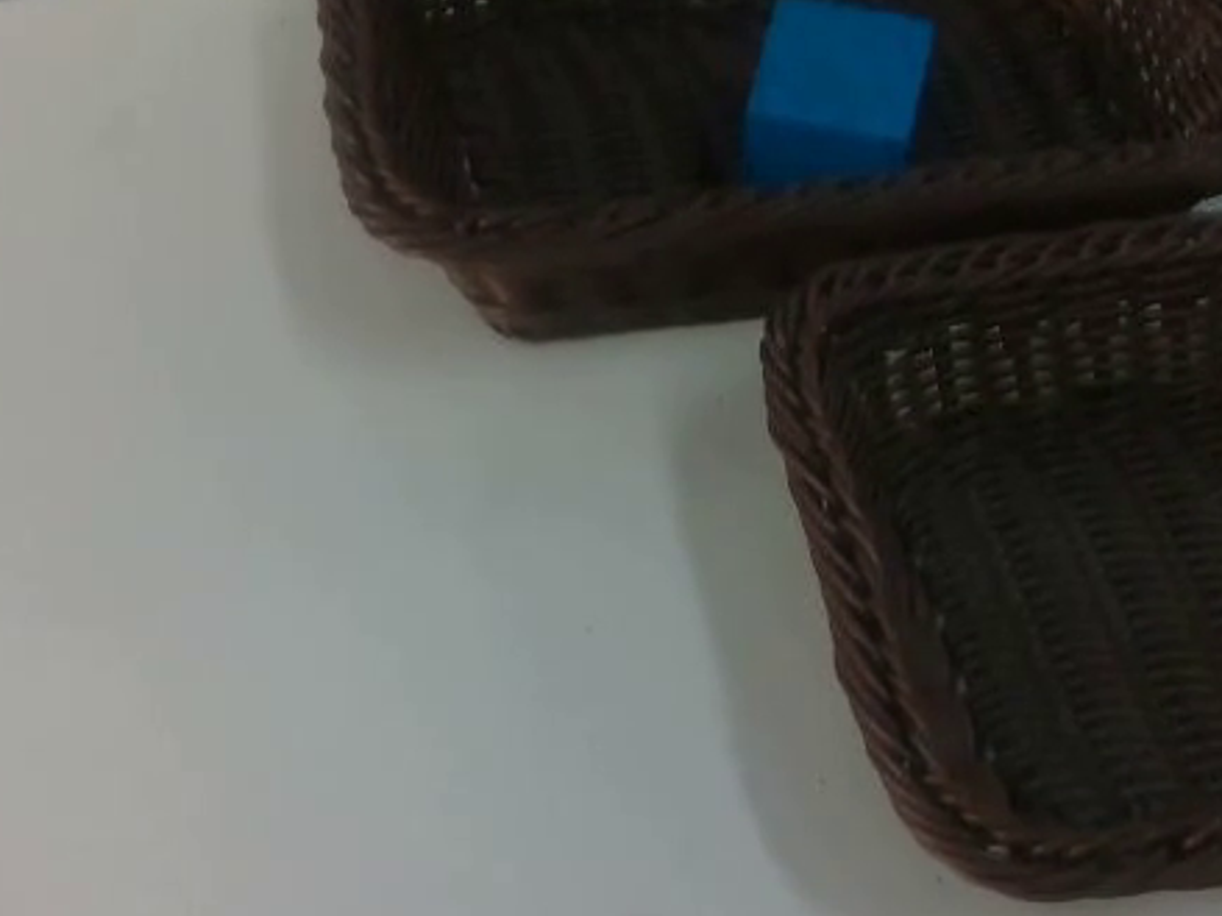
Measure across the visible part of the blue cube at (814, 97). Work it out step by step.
True size ≈ 4.8 cm
Endpoints: (755, 86), (916, 116)
Apparent size = sqrt((916 - 755)^2 + (116 - 86)^2) = 164 px
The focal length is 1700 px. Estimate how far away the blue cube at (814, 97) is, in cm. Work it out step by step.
Distance = focal length * true size / apparent size = 1700 * 4.8 / 164 = 49.8 cm
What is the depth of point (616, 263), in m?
0.48
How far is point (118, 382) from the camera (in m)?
0.52
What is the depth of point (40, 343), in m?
0.53
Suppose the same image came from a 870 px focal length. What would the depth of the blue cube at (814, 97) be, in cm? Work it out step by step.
Distance = focal length * true size / apparent size = 870 * 4.8 / 164 = 25.5 cm
